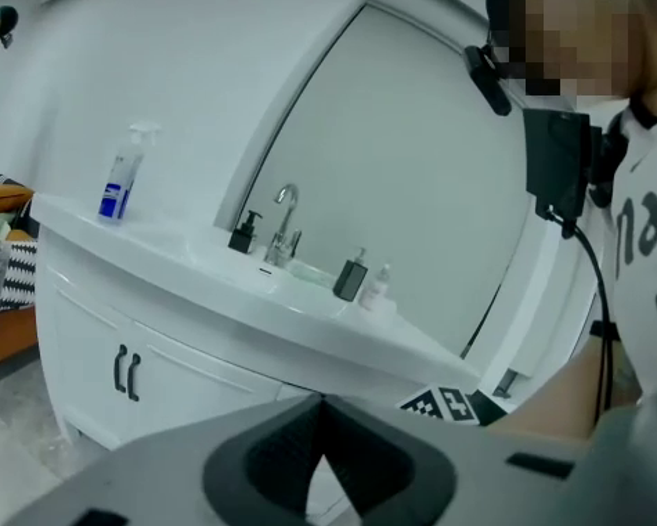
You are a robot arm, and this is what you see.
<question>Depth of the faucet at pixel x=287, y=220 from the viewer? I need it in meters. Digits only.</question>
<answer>0.69</answer>
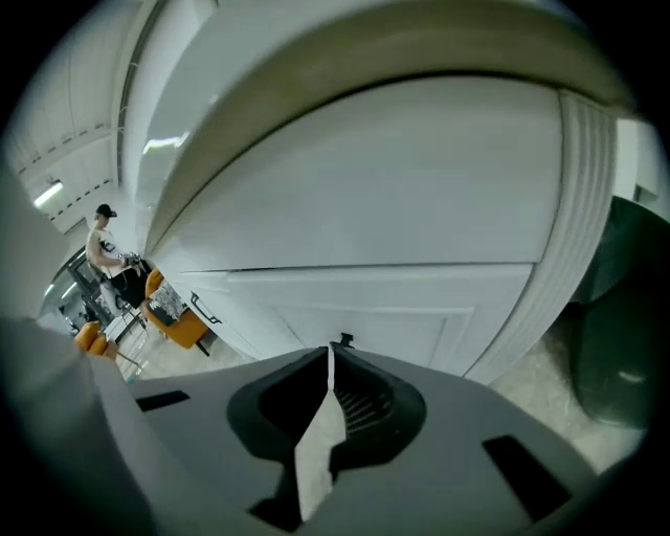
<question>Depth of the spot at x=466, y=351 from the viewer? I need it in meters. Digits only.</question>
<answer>0.11</answer>
